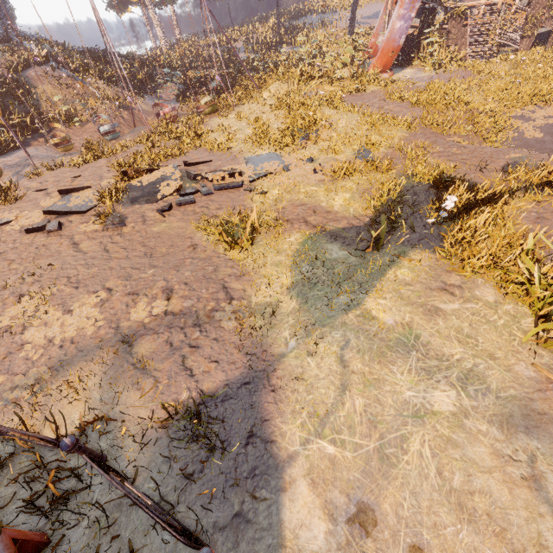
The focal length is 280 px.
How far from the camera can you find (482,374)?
3.98m

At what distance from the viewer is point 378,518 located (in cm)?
309

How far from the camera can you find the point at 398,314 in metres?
4.88

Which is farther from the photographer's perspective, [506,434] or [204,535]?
[506,434]

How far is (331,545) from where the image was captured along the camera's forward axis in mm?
2977

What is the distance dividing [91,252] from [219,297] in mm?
4366

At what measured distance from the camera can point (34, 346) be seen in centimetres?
506

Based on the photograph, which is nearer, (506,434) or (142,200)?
(506,434)

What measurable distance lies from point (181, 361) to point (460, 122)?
45.5 ft

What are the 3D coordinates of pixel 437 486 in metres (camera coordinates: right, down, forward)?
(1.84, 2.41, 3.16)

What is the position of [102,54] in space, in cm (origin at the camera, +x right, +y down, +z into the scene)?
(-1514, -1928, 2405)

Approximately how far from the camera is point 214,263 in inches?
258

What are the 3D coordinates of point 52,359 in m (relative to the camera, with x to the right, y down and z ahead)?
(-3.91, 1.45, 4.82)

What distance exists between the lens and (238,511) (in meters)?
3.26

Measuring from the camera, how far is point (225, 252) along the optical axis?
23.2ft

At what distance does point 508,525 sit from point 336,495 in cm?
174

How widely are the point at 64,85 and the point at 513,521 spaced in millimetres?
28367

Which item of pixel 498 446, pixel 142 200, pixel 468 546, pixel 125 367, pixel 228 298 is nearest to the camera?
pixel 468 546

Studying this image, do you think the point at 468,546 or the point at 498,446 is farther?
the point at 498,446

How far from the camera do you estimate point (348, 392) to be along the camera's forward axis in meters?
3.96

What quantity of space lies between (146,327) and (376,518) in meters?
4.48

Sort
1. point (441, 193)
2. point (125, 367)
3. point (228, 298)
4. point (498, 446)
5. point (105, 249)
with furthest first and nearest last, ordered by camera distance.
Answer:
point (105, 249)
point (441, 193)
point (228, 298)
point (125, 367)
point (498, 446)

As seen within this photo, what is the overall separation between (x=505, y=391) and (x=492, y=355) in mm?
558
